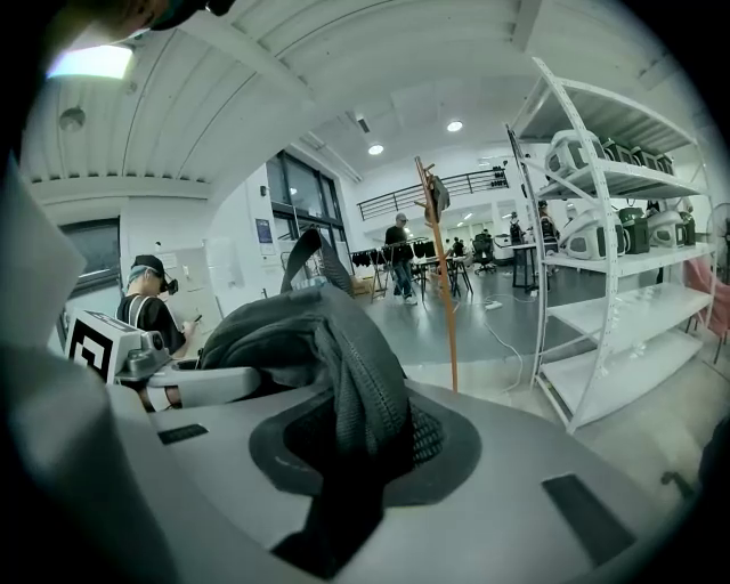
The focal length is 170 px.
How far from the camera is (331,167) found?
4993 mm

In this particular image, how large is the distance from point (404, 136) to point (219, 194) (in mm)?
5735

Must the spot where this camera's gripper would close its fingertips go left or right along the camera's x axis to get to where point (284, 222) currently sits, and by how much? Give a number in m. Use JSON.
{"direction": "left", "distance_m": 1.958}

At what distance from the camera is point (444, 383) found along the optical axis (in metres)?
1.311

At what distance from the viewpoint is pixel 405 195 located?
19.709ft

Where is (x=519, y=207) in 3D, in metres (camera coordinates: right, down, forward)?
(4.986, -2.808, 4.253)

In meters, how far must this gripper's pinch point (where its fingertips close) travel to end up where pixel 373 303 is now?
4.059

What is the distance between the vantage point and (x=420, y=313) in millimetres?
2781

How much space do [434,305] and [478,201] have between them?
16.561 feet

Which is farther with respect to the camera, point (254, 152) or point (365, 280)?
point (365, 280)

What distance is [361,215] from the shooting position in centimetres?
670.8

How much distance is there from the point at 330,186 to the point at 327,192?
337 millimetres

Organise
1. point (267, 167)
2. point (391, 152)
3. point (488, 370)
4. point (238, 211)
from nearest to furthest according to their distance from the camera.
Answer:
point (488, 370)
point (238, 211)
point (267, 167)
point (391, 152)

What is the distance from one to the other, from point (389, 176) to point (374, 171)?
2.153 feet

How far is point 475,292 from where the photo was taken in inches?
115.50

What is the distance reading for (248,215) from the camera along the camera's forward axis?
7.795 feet

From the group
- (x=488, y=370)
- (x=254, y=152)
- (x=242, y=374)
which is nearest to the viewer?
(x=242, y=374)

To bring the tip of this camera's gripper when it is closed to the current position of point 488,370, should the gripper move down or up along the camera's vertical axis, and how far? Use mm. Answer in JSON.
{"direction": "down", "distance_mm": 576}

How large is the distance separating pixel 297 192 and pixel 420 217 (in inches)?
171.60

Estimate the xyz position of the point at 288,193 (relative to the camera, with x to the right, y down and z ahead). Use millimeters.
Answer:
(-2008, -2456, 3715)

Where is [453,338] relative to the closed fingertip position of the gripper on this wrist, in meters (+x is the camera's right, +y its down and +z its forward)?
(0.505, 0.220, 0.828)

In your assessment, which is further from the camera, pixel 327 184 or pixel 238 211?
pixel 327 184

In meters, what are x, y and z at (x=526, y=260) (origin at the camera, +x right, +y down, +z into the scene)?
(2.479, -0.492, 2.123)

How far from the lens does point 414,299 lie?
3626 mm

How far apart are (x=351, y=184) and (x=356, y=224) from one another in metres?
1.777

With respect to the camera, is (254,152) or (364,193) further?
(364,193)

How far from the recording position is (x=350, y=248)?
602.8cm
